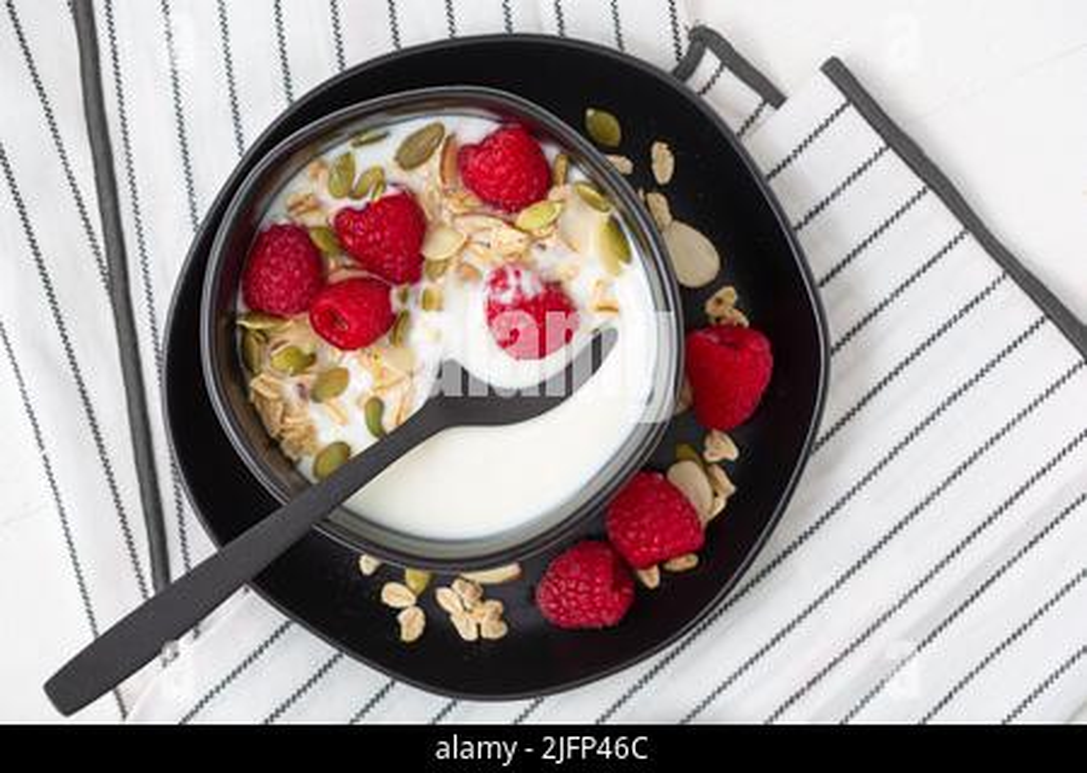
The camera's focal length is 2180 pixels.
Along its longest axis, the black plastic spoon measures 15.0 cm.
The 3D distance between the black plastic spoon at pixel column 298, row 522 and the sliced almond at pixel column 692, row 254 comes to 11.7 cm.
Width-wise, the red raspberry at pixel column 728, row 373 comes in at 2.0 cm.
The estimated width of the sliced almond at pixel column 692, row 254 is 1.1 cm.
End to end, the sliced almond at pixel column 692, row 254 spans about 1.7 cm.
